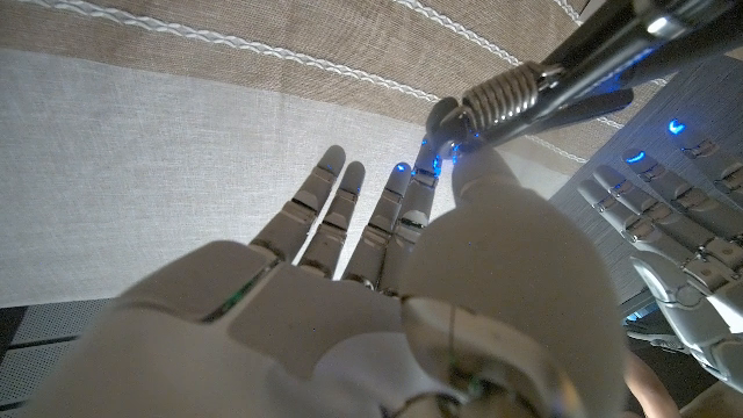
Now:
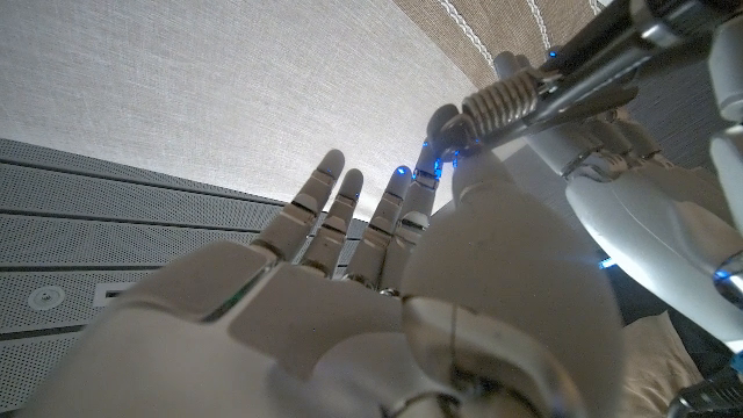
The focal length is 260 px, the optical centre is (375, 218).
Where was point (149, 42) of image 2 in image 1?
[248, 207]
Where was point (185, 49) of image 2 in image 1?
[271, 203]
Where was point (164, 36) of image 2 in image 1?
[258, 200]
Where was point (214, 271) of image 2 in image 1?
on the gripper
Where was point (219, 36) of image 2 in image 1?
[294, 188]
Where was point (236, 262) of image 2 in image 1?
on the gripper
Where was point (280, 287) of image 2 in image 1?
on the gripper
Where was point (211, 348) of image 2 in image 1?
on the gripper
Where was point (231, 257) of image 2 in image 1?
on the gripper
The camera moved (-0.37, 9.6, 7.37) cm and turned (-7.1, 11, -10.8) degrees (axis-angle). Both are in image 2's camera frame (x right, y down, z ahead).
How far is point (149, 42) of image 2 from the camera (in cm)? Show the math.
In image 1: (248, 207)
Lens distortion: small, but non-square pixels can throw off triangulation
Estimated depth ≈ 36.7 cm
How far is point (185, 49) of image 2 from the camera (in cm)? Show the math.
In image 1: (271, 203)
Lens distortion: small, but non-square pixels can throw off triangulation
Estimated depth ≈ 38.3 cm
